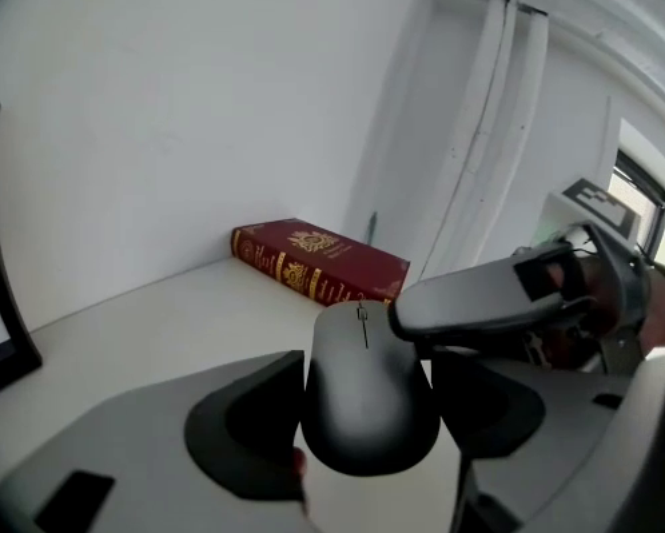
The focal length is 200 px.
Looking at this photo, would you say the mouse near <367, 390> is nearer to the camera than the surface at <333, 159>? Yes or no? Yes.
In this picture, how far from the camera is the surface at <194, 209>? About 0.239 m.
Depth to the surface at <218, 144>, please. About 0.224 m.
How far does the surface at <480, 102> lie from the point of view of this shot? About 0.461 m.
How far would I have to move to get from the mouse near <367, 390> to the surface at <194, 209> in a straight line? About 0.282 m.
